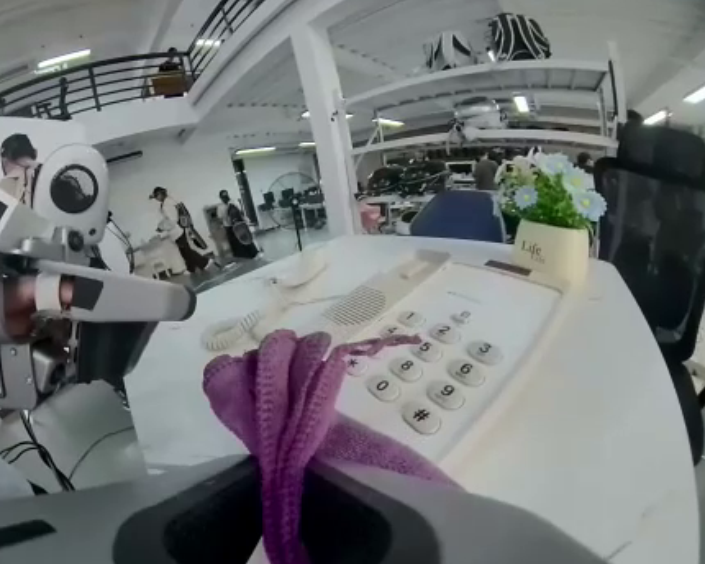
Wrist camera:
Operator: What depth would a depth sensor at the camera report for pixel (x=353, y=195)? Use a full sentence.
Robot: Along the camera's viewing axis, pixel (x=353, y=195) is 7.5 feet out.
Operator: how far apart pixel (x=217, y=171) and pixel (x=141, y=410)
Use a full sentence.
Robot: The straight-line distance between pixel (x=217, y=171) and pixel (x=141, y=410) is 17.7 feet.
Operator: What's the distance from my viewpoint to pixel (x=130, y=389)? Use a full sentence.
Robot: From the look of it, pixel (x=130, y=389) is 0.6 feet from the camera.
